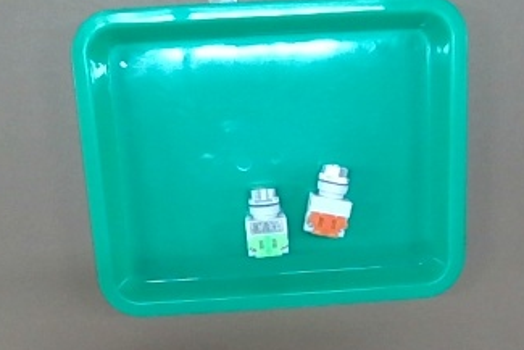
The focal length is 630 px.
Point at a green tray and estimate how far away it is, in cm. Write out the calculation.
Pixel: (166, 112)
Opposite edges: (84, 165), (467, 140)
Size in pixels = sqrt((467 - 84)^2 + (165 - 140)^2) = 384 px
True size ≈ 33.3 cm
Distance from the camera = focal length * true size / size in pixels = 630 * 33.3 / 384 = 54.6 cm
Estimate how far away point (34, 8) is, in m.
0.531
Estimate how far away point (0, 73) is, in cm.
54.2
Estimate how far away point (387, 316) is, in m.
0.611
